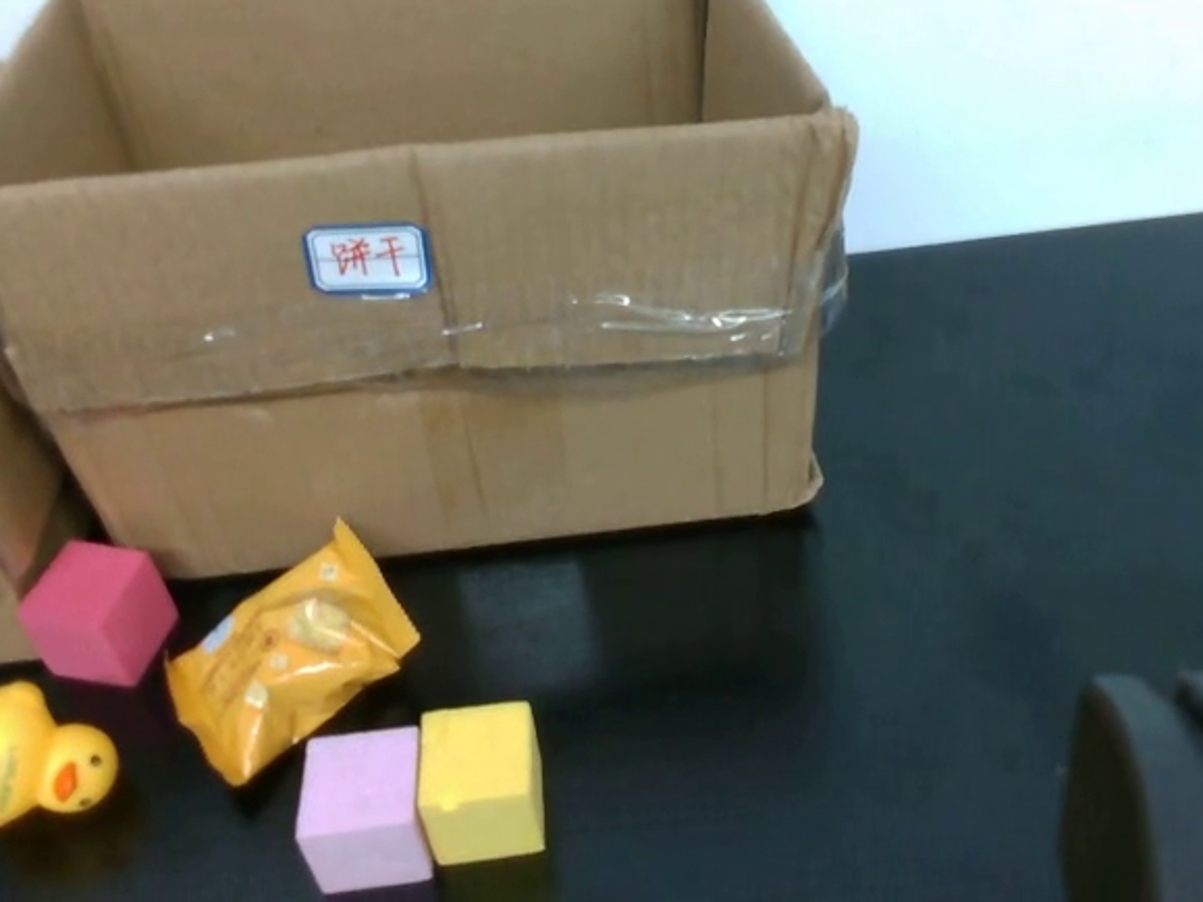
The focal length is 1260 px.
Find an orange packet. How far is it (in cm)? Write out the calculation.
Position in the image: (325, 630)
Edge pixels: (244, 601), (334, 713)
Size in the image = √((334 - 244)² + (713 - 601)²) = 144 px
True size ≈ 5.2 cm
Depth = focal length · true size / size in the image = 1260 · 5.2 / 144 = 45.5 cm
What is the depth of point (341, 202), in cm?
39.4
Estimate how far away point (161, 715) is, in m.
0.47
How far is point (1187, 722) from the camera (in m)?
0.10
